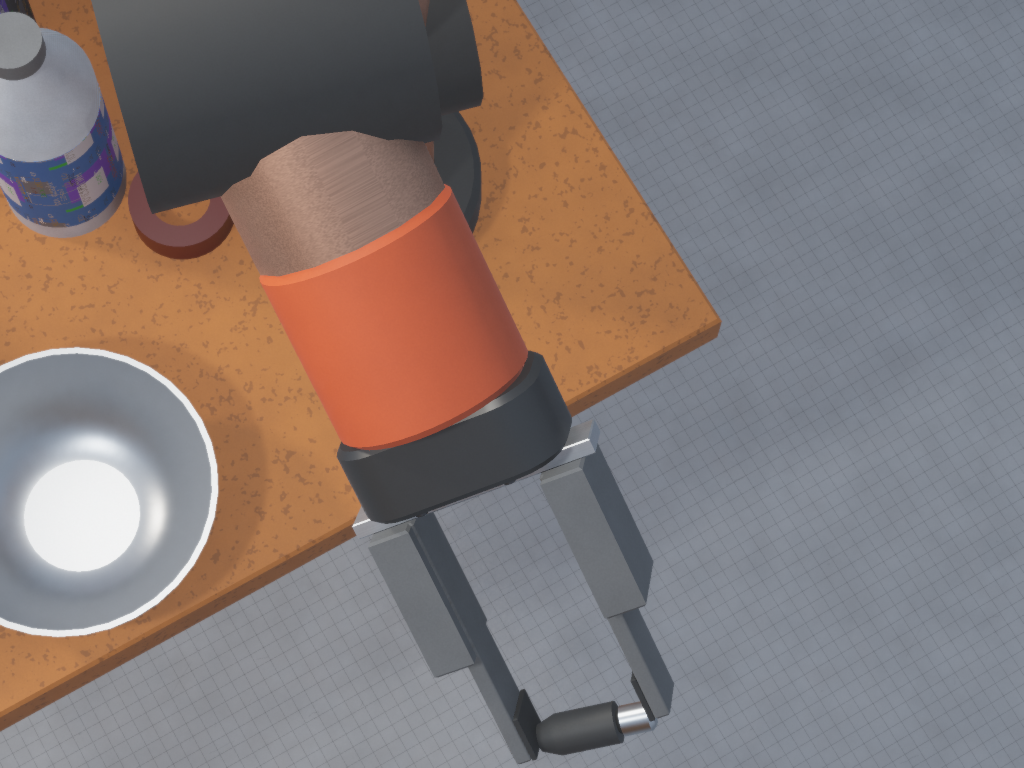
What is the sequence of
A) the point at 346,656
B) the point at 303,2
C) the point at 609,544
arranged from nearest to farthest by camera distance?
the point at 303,2 → the point at 609,544 → the point at 346,656

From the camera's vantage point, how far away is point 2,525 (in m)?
1.283

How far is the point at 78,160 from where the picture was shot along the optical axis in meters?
1.260

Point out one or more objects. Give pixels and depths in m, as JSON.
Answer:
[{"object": "bottle", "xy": [54, 133], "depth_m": 1.225}, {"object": "bowl", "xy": [96, 490], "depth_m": 1.292}]

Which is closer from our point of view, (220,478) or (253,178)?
(253,178)

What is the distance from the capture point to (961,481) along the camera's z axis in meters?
2.277

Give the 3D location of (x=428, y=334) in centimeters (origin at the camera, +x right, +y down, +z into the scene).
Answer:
(-2.8, -1.6, 82.8)

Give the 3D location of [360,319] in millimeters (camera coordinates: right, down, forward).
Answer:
(-50, -21, 824)

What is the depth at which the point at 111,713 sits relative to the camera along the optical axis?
2.197 meters

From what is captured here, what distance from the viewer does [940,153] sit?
2.380 metres

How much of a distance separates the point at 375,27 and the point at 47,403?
55.0 cm

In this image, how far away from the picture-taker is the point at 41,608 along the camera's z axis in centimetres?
125.7

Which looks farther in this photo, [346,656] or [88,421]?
[346,656]

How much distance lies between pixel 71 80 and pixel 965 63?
1367 millimetres

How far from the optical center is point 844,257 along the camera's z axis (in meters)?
2.345

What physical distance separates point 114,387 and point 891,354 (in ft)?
3.852

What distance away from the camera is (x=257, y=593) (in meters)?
2.233

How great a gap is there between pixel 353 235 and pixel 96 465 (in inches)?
20.30
